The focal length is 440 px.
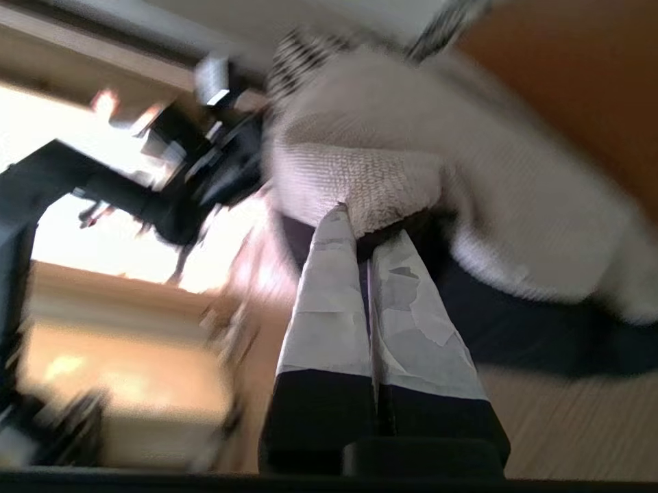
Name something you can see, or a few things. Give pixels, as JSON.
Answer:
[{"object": "beige knit", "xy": [425, 157]}]

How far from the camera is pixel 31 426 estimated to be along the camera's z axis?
0.660 m

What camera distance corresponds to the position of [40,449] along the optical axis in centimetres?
66.1

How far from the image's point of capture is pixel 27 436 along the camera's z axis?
653 mm

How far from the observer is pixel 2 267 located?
22.68 inches
